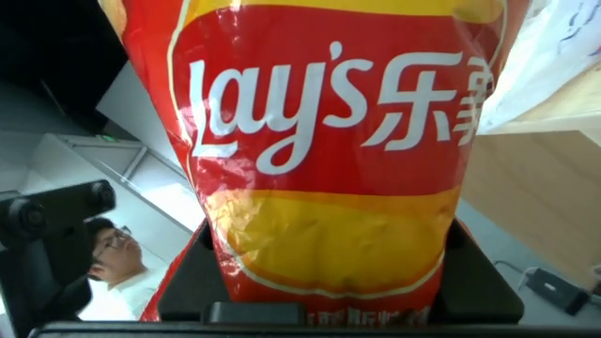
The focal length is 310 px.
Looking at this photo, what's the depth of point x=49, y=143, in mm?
Looking through the camera, point x=49, y=143 is about 2443 mm away.

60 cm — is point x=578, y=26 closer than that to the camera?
Yes.

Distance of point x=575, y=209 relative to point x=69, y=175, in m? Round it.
The segment joining point x=69, y=175 and point x=575, y=209 has a length of 3.11 m.

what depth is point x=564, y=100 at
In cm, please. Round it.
From the lens, point x=564, y=100 is about 28 cm away.

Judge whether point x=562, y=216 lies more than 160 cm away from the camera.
No.

